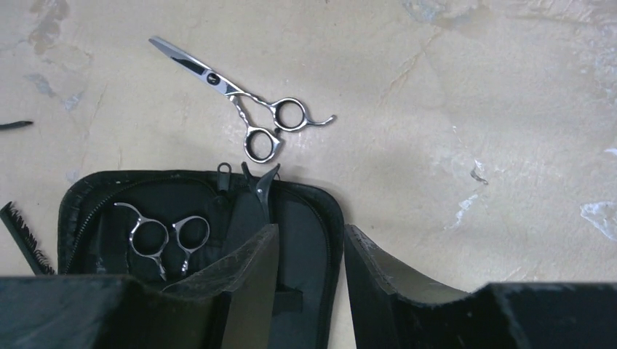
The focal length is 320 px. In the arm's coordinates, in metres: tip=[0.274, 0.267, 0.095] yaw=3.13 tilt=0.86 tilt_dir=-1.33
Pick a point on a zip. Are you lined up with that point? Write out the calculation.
Zip: pixel (132, 185)
Going straight down, the gripper lands at: (342, 217)
Gap right in the picture ≈ -0.121 m
Gap up in the picture ≈ 0.022 m
Picture right, in the arm's axes = (cos(yaw), sin(yaw)) = (cos(3.13), sin(3.13)) = (-1.000, 0.012)
Picture up, in the arm's axes = (-sin(yaw), cos(yaw)) = (-0.012, -1.000)
Move = gap right × picture right + gap up × picture up = -0.121 × (-1.000, 0.012) + 0.022 × (-0.012, -1.000) = (0.121, -0.023) m
Goal = tip + move = (0.274, 0.267) + (0.121, -0.023) = (0.395, 0.244) m
Distance to move = √(0.121² + (-0.023)²) = 0.123 m
Lined up (within 0.02 m)? 0.123 ≥ 0.02, so no
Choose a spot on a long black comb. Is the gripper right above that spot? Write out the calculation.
Long black comb: pixel (12, 218)
Going straight down, the gripper lands at: (342, 217)
Gap right in the picture ≈ -0.331 m
Gap up in the picture ≈ -0.013 m
Picture right, in the arm's axes = (cos(yaw), sin(yaw)) = (cos(3.13), sin(3.13)) = (-1.000, 0.012)
Picture up, in the arm's axes = (-sin(yaw), cos(yaw)) = (-0.012, -1.000)
Move = gap right × picture right + gap up × picture up = -0.331 × (-1.000, 0.012) + (-0.013) × (-0.012, -1.000) = (0.331, 0.009) m
Goal = tip + move = (0.274, 0.267) + (0.331, 0.009) = (0.605, 0.276) m
Distance to move = √(0.331² + 0.009²) = 0.331 m
Lined up (within 0.02 m)? 0.331 ≥ 0.02, so no
